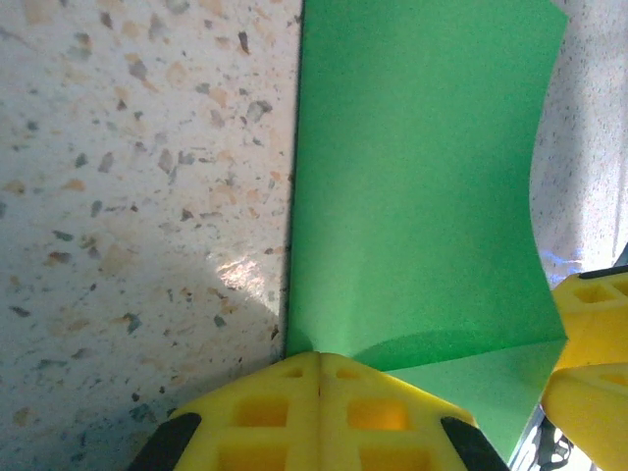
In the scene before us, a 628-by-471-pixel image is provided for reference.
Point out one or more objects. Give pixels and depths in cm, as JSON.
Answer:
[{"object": "paper", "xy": [422, 177], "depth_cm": 10.9}]

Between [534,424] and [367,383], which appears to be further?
[534,424]

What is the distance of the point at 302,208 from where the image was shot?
84 mm

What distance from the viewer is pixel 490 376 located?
0.137 metres

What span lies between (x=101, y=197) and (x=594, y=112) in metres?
0.285

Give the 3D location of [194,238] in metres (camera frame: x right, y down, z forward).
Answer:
(-0.022, 0.001, 0.069)

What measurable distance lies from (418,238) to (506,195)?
0.061 m

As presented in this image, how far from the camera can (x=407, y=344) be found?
0.384 feet

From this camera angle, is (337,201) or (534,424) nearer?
(337,201)

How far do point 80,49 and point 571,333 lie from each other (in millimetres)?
153

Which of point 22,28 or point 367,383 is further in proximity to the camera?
point 367,383

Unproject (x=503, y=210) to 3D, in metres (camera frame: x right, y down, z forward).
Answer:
(0.074, -0.010, 0.148)

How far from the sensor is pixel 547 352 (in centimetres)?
13.2

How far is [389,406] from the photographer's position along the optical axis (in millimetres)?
71

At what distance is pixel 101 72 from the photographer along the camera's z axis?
5.4 centimetres

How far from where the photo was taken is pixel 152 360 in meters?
0.068

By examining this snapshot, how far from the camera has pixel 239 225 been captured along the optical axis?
0.075 m

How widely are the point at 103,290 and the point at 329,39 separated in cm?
6.5
